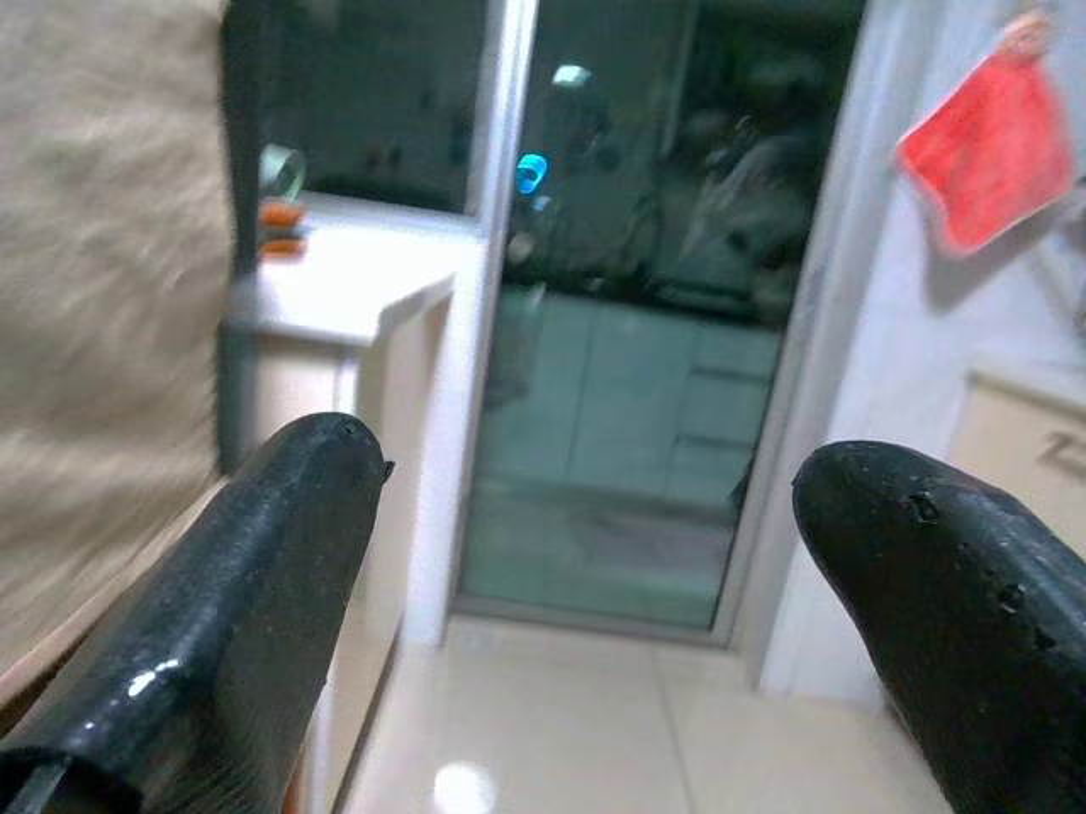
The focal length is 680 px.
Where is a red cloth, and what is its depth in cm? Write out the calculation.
Location: (990, 146)
Edges: (960, 83), (1040, 208)
Span in pixels = sqrt((1040 - 960)^2 + (208 - 83)^2) = 148 px
True span ≈ 20.2 cm
Depth = focal length * true span / span in pixels = 680 * 20.2 / 148 = 92.8 cm
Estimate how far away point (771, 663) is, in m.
1.223
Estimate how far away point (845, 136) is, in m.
1.050
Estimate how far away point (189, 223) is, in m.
0.404
